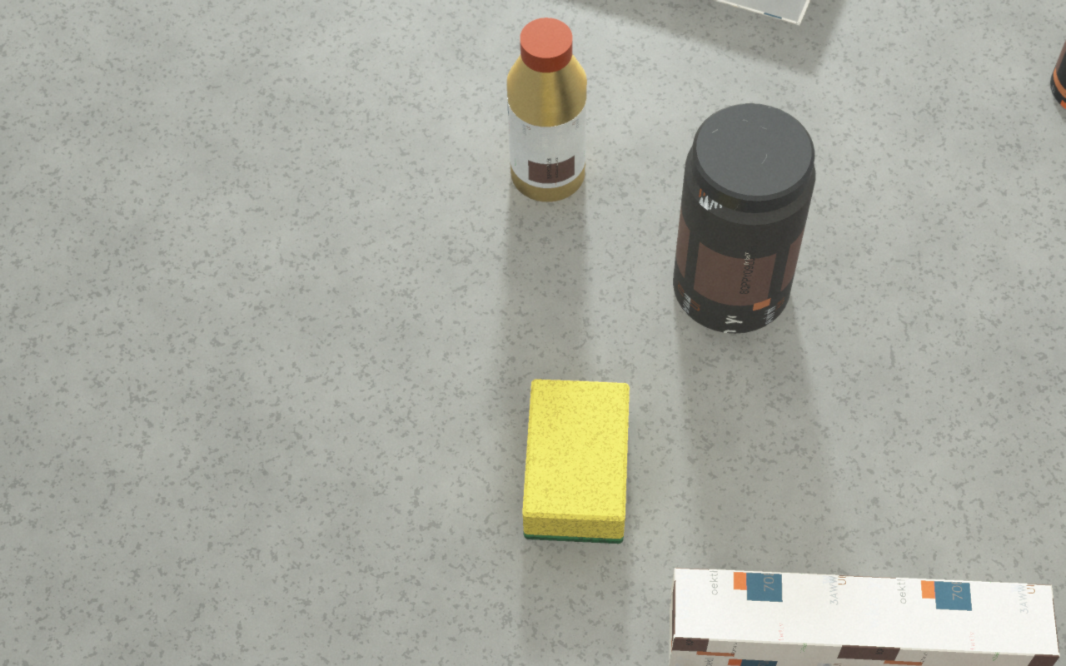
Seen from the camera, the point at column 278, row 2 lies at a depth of 44.1 in.
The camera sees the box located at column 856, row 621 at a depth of 33.1 in.
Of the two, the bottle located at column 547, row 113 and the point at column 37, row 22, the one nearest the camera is the bottle located at column 547, row 113.
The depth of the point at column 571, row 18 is 43.7 in.
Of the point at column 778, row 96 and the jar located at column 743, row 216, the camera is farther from the point at column 778, row 96.
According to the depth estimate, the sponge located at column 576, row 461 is 35.5 in from the camera.
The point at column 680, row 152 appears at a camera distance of 41.3 in.
